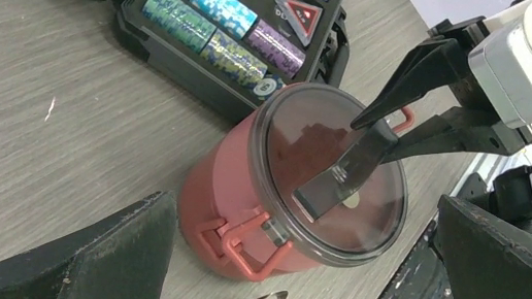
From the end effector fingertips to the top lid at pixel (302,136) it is 0.180 m.
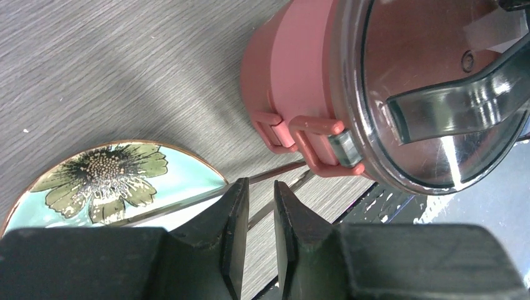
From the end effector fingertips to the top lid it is 0.106 m.
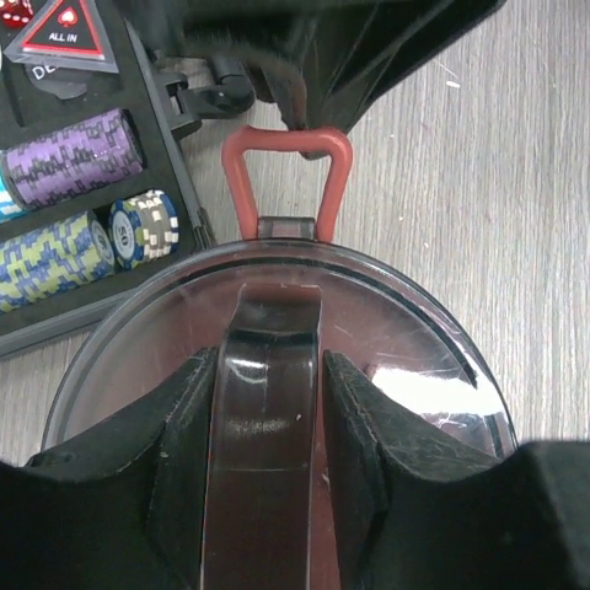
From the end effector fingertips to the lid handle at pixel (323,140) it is 0.065 m.
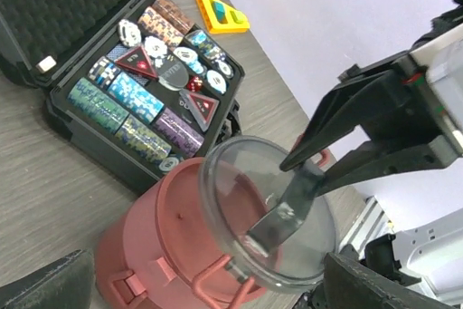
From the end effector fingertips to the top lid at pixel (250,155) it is 0.191 m.
